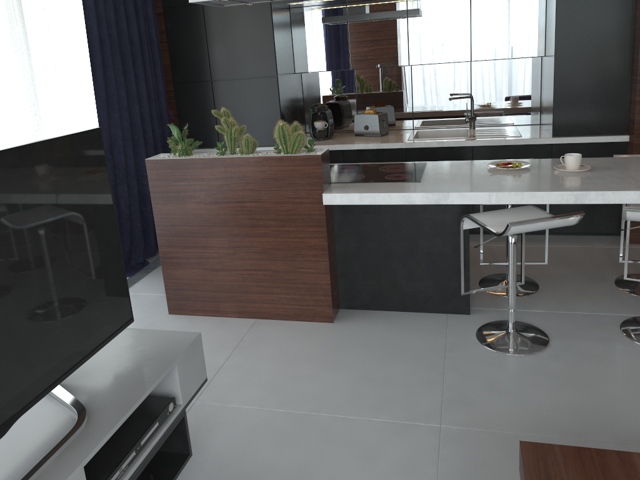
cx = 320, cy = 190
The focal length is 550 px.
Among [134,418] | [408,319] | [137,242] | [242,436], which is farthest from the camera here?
[137,242]

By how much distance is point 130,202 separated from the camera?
4.17 metres

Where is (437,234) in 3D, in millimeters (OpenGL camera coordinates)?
(638, -239, -3008)

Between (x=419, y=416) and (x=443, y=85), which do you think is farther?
(x=443, y=85)

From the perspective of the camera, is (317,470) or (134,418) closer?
(134,418)

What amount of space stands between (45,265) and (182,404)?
0.70 meters

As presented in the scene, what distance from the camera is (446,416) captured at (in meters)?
2.25

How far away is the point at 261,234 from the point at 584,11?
2.66 metres

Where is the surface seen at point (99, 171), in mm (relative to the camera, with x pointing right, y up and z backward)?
(-723, 63, -1807)

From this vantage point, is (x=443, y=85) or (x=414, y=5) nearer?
(x=414, y=5)

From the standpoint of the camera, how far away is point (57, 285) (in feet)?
5.31

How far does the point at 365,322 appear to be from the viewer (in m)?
3.08

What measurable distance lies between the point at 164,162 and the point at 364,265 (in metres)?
1.27

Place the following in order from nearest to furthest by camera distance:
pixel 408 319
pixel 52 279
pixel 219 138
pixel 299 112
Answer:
pixel 52 279 < pixel 408 319 < pixel 219 138 < pixel 299 112

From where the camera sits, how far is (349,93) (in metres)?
4.96

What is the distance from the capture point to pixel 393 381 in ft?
8.26

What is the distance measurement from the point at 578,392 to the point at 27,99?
327 centimetres

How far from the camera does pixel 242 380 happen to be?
8.57 ft

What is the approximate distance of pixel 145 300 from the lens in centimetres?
360

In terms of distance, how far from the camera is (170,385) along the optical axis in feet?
6.23

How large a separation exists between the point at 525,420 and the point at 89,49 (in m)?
3.36

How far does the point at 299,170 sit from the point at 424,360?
1.14m

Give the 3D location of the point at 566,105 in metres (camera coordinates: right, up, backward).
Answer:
(1.75, 0.61, -3.92)
